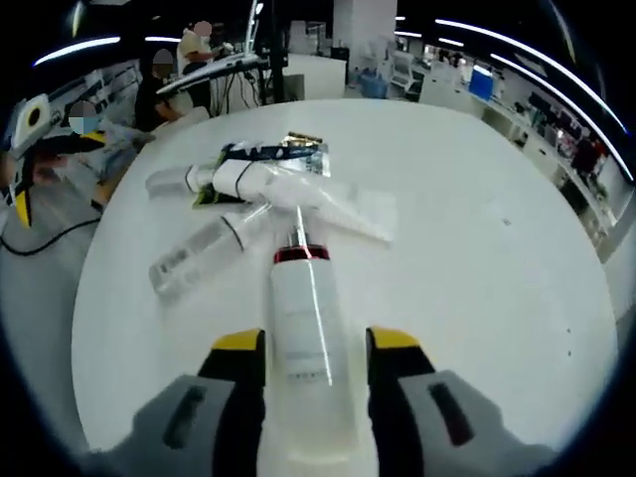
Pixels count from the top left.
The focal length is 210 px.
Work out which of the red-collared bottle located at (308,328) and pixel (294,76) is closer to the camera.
That would be the red-collared bottle located at (308,328).
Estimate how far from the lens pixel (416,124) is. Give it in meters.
Looks like 0.372 m.
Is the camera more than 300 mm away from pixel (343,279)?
no
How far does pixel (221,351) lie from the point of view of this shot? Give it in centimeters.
Its depth is about 7.8 cm.
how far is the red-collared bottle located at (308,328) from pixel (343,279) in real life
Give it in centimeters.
That's roughly 6.3 cm.
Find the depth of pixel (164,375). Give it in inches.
Somewhere near 4.0 in.
